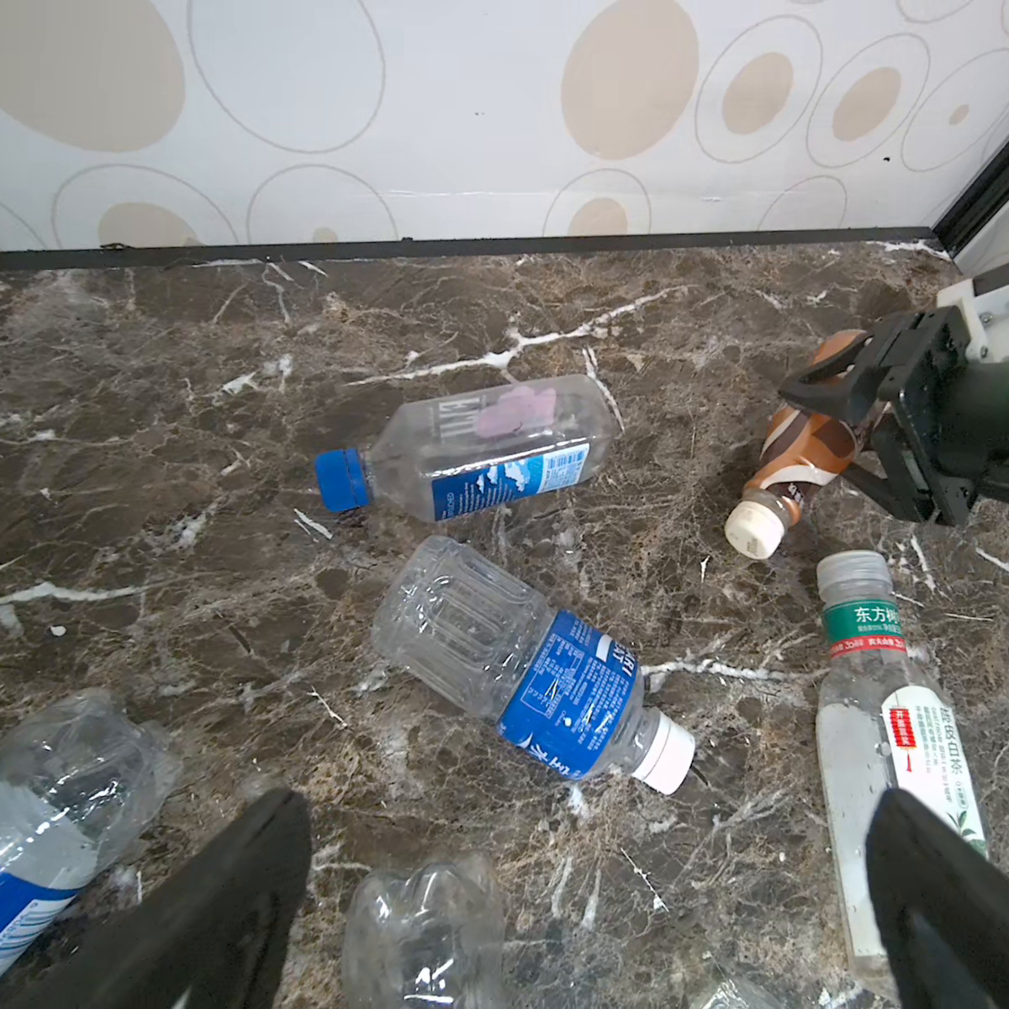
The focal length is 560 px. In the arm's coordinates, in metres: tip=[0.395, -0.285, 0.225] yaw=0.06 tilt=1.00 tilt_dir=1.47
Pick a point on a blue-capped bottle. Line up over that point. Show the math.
Blue-capped bottle: at (466, 453)
Going straight down, the gripper lands at: (475, 843)
Gap right in the image ~ -0.024 m
Gap up in the image ~ 0.169 m
Image right, in the arm's axes = (cos(yaw), sin(yaw)) = (cos(0.06), sin(0.06)) = (0.998, 0.060)
Image up, in the arm's axes = (-sin(yaw), cos(yaw)) = (-0.060, 0.998)
Move = gap right * image right + gap up * image up = -0.024 * (0.998, 0.060) + 0.169 * (-0.060, 0.998) = (-0.034, 0.167) m
Target = tip + move = (0.395, -0.285) + (-0.034, 0.167) = (0.361, -0.118) m
Length of the move = sqrt((-0.034)**2 + 0.167**2) = 0.170 m
Lined up before moving (within 0.02 m)? 0.170 >= 0.02, so no
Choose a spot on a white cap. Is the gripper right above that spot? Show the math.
White cap: at (668, 758)
Going straight down, the gripper lands at: (475, 843)
Gap right in the image ~ 0.082 m
Gap up in the image ~ 0.031 m
Image right, in the arm's axes = (cos(yaw), sin(yaw)) = (cos(0.06), sin(0.06)) = (0.998, 0.060)
Image up, in the arm's axes = (-sin(yaw), cos(yaw)) = (-0.060, 0.998)
Move = gap right * image right + gap up * image up = 0.082 * (0.998, 0.060) + 0.031 * (-0.060, 0.998) = (0.080, 0.036) m
Target = tip + move = (0.395, -0.285) + (0.080, 0.036) = (0.475, -0.249) m
Length of the move = sqrt(0.080**2 + 0.036**2) = 0.088 m
Lined up (within 0.02 m)? 0.088 >= 0.02, so no
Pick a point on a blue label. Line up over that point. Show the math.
Blue label: at (567, 709)
Going straight down, the gripper lands at: (475, 843)
Gap right in the image ~ 0.030 m
Gap up in the image ~ 0.047 m
Image right, in the arm's axes = (cos(yaw), sin(yaw)) = (cos(0.06), sin(0.06)) = (0.998, 0.060)
Image up, in the arm's axes = (-sin(yaw), cos(yaw)) = (-0.060, 0.998)
Move = gap right * image right + gap up * image up = 0.030 * (0.998, 0.060) + 0.047 * (-0.060, 0.998) = (0.027, 0.049) m
Target = tip + move = (0.395, -0.285) + (0.027, 0.049) = (0.422, -0.236) m
Length of the move = sqrt(0.027**2 + 0.049**2) = 0.056 m
Lined up before moving (within 0.02 m)? 0.056 >= 0.02, so no
